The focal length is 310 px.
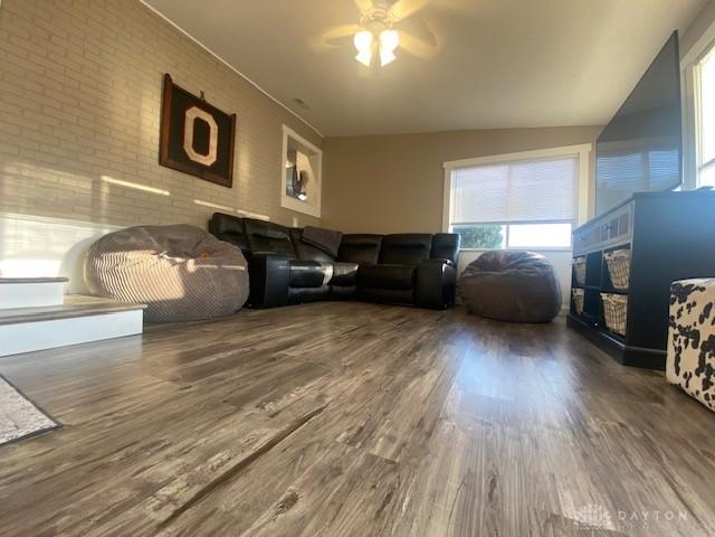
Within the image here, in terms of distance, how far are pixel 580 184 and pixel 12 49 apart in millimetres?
5045

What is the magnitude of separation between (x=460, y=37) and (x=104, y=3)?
2.71m

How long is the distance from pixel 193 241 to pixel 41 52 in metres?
1.47

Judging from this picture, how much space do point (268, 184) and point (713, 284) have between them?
12.7ft

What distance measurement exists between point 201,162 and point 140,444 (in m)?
2.94

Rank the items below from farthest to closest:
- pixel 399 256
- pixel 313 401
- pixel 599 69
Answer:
1. pixel 399 256
2. pixel 599 69
3. pixel 313 401

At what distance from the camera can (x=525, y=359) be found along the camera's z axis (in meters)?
1.57

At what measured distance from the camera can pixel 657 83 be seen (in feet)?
6.12

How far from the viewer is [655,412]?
101 cm

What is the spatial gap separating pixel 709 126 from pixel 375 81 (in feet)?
8.70

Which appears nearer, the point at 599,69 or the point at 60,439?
the point at 60,439

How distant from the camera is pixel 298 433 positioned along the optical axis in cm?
78

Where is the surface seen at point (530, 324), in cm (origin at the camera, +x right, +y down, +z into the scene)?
(153, 50, 278)

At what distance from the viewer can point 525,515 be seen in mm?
544

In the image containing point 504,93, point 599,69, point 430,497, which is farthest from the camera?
point 504,93

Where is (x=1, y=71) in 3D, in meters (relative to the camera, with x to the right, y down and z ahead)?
(-2.11, -1.17, 1.86)

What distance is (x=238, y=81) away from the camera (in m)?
3.44

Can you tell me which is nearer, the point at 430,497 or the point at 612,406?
the point at 430,497

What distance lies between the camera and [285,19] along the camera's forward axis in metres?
2.52

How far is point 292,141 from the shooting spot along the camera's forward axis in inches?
177

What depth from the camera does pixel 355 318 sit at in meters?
2.62

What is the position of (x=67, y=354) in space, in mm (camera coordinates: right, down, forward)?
(-1258, 371, 1362)

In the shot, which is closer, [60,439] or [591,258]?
[60,439]
